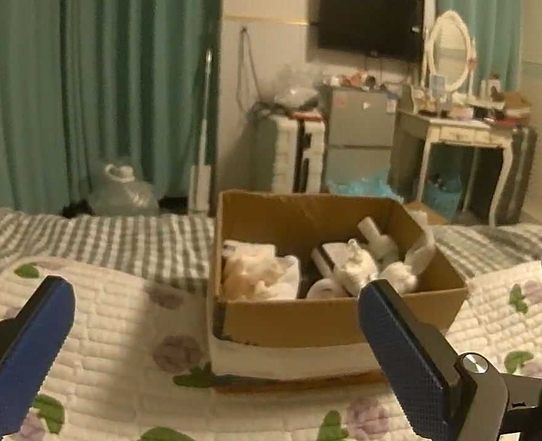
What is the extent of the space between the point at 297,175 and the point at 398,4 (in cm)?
125.0

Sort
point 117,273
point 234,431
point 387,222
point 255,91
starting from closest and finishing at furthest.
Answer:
point 234,431 < point 117,273 < point 387,222 < point 255,91

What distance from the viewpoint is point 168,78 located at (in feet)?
6.583

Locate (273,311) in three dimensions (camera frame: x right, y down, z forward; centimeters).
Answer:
(0.3, 6.4, 26.2)

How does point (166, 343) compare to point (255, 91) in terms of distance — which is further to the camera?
point (255, 91)

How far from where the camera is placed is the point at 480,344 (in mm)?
379

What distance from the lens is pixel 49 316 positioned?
88mm

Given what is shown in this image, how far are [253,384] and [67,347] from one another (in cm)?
17.5

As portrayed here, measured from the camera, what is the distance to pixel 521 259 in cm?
51.2

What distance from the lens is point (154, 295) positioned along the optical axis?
379 millimetres

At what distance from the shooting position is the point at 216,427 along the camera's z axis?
290 millimetres

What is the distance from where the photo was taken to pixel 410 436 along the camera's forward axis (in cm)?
29.1

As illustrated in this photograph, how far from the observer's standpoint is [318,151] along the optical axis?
1.856 meters

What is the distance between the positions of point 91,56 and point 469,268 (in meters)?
2.077

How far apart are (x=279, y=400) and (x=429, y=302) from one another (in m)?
0.152

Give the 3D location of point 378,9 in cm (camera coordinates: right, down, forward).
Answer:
(68.0, -120.9, 195.0)

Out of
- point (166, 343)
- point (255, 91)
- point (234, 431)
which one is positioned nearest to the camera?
point (234, 431)

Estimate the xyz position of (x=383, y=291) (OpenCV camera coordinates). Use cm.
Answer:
(3.4, 2.2, 11.1)

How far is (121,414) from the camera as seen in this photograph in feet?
0.926

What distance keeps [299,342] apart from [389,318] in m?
0.189

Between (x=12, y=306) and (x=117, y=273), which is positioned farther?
(x=117, y=273)

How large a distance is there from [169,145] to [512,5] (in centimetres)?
266.1

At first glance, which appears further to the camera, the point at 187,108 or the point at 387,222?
the point at 187,108
